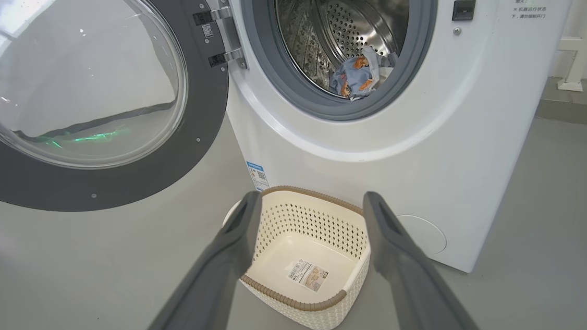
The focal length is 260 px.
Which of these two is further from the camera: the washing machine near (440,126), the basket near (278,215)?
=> the basket
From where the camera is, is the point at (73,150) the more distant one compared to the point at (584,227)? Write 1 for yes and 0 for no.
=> 0
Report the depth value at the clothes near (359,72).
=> about 48.7 centimeters
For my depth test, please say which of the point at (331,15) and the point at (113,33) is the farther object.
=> the point at (331,15)
